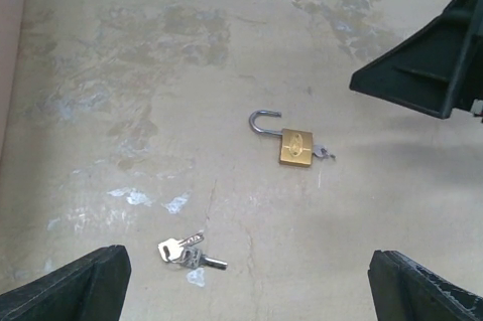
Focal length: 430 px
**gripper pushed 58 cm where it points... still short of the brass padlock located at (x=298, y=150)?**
No

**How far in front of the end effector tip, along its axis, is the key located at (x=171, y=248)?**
Approximately 13.3 cm

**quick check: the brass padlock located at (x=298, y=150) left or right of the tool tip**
Right

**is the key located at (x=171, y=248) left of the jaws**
Yes

